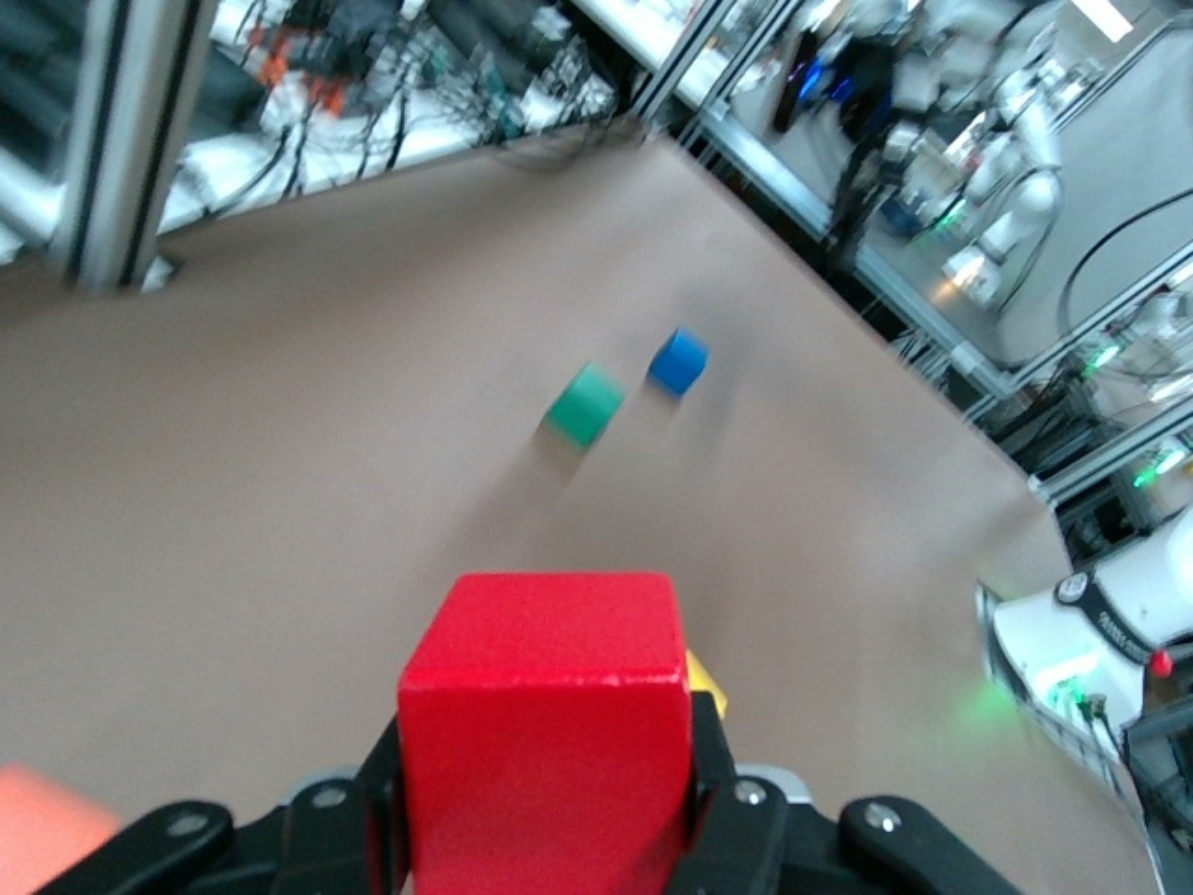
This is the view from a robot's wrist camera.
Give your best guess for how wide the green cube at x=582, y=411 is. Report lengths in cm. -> About 5.1 cm.
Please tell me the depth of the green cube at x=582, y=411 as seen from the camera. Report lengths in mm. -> About 684 mm.
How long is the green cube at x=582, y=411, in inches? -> About 2.9 in.
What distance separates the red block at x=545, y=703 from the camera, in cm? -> About 11.4 cm.
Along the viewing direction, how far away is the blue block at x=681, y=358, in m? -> About 0.847 m.
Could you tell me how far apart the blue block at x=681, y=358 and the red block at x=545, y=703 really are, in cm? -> About 75.6 cm.
